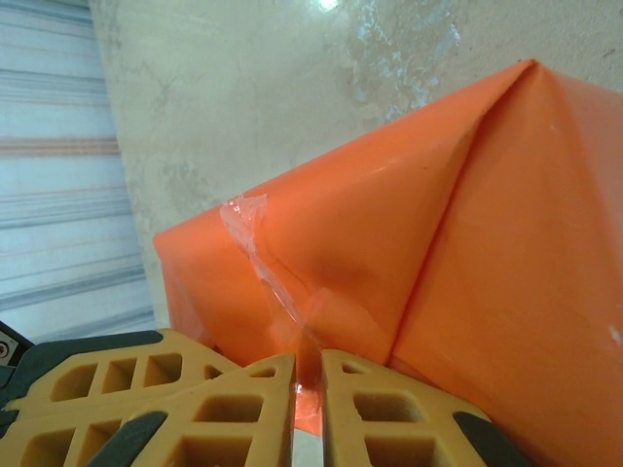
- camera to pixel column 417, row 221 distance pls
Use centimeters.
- About 6.8cm
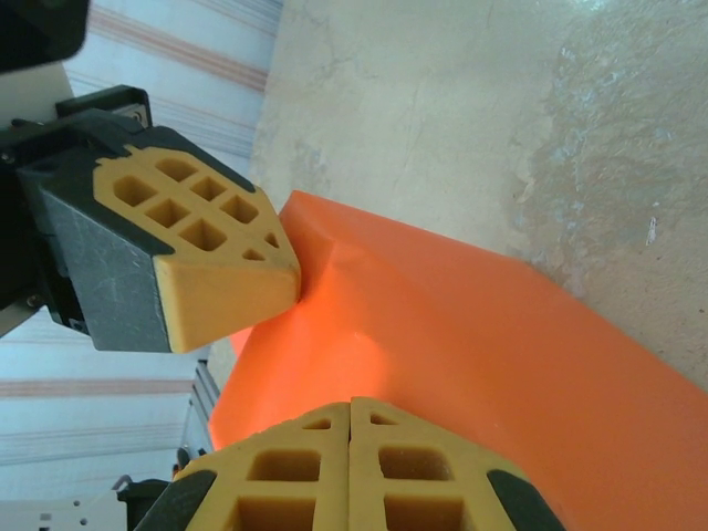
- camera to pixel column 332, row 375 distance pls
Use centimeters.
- About 11.7cm
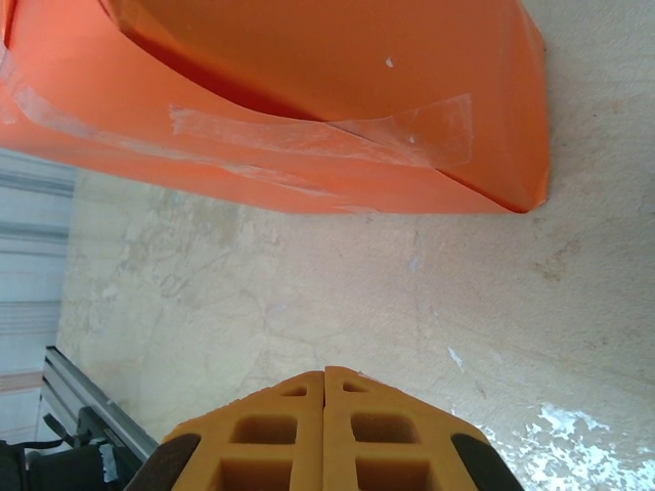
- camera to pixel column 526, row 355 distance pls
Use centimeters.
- About 15.0cm
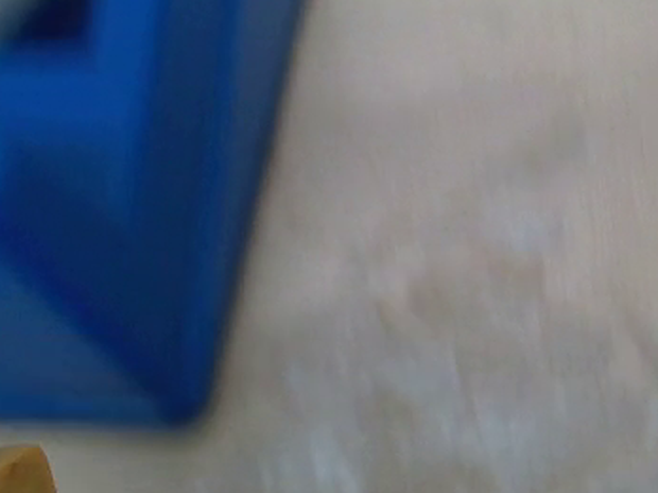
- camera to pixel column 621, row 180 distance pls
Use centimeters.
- About 16.1cm
